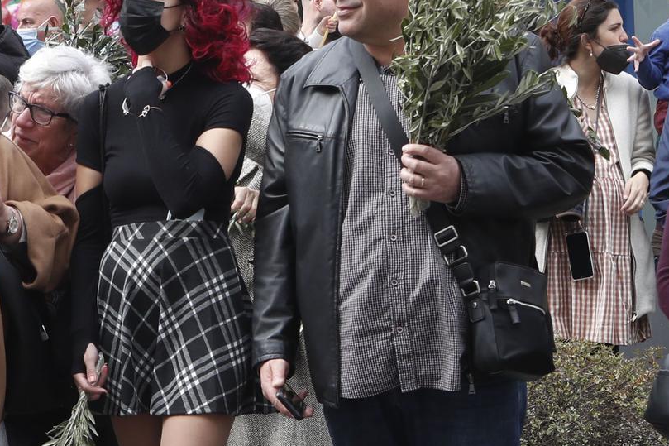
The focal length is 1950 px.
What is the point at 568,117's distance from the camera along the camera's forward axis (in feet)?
16.0

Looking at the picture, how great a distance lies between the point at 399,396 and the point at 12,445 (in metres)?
1.35

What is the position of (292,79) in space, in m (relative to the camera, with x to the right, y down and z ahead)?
(-0.11, -0.37, 5.04)

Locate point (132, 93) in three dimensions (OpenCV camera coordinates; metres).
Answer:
(-0.53, -0.34, 5.14)

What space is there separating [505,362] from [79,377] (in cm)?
118

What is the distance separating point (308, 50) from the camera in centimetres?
685

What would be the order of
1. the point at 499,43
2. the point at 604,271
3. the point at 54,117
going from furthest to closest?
the point at 604,271 → the point at 54,117 → the point at 499,43

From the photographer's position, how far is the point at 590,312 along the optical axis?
27.7ft

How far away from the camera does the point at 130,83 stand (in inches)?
204

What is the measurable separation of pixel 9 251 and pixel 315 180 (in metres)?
0.95

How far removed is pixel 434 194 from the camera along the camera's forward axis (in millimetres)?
4639

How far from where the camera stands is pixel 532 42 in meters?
4.86

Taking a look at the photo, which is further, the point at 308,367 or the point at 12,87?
the point at 12,87

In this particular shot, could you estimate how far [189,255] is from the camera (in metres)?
5.06

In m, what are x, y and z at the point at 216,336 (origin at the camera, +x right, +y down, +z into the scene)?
(-0.30, 0.29, 5.01)

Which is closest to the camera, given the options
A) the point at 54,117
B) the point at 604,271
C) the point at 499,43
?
the point at 499,43

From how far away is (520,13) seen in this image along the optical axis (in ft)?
15.4

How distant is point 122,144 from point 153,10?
0.36 metres

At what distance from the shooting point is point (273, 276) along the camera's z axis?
195 inches

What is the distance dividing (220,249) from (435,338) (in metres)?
0.70

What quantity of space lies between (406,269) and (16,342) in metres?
1.15

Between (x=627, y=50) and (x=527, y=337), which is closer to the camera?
(x=527, y=337)
